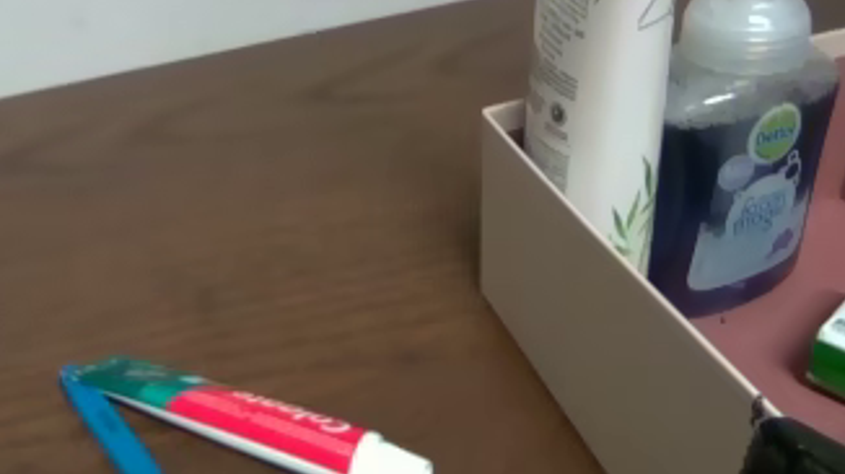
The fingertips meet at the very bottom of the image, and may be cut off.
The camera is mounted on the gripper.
What advance is still needed to bring the fingertips level with the tube at pixel x=296, y=439? Tell me briefly. I'd say 150 mm.
How much do the fingers need to go left or right to get in line with the tube at pixel x=296, y=439? Tell me briefly. It's 9 mm left.
